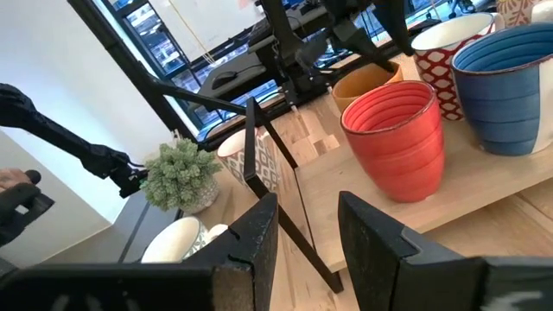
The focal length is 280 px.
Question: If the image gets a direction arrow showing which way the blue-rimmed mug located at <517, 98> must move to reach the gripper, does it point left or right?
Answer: left

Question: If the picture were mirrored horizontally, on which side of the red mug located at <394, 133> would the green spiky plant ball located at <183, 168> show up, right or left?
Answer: right

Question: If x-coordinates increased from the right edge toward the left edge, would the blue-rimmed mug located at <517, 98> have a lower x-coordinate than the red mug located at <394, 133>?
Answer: yes

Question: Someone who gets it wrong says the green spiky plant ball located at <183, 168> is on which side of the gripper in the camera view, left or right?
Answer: right

